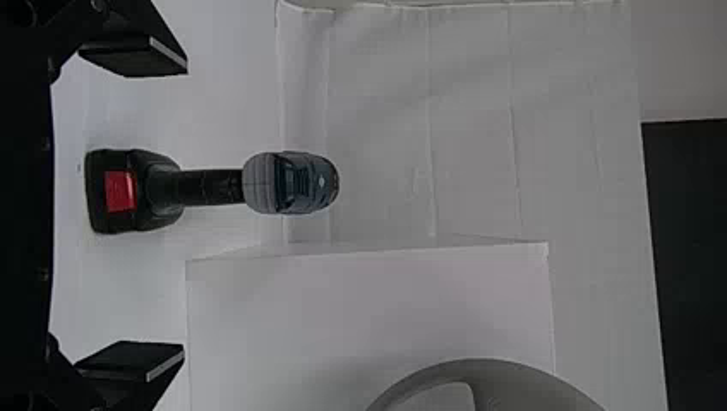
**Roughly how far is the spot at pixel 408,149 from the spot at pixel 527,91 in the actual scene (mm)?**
~372 mm

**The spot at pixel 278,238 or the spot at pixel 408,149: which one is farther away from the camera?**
the spot at pixel 408,149

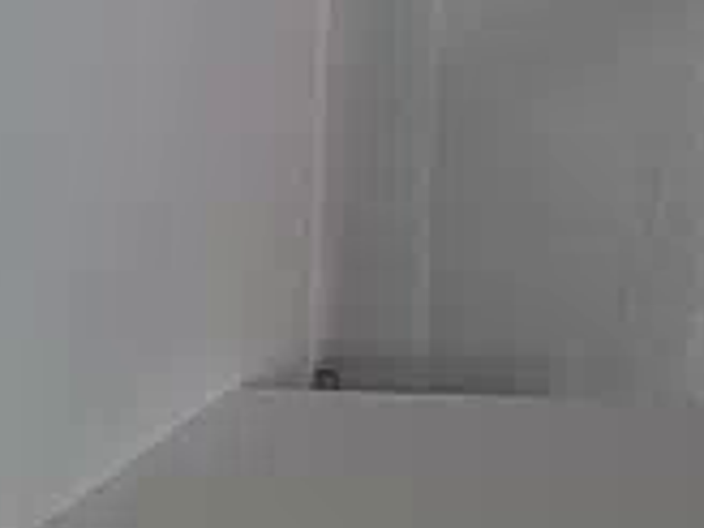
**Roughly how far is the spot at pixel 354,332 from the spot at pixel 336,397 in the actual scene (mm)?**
~286 mm

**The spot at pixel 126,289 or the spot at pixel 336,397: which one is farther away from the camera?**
the spot at pixel 336,397

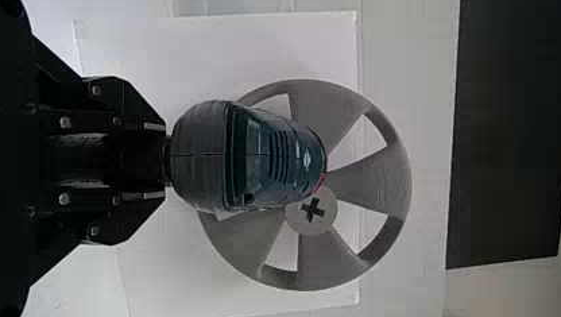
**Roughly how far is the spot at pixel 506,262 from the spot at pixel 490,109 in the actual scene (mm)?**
~710 mm

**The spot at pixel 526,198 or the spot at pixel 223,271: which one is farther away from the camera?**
the spot at pixel 526,198

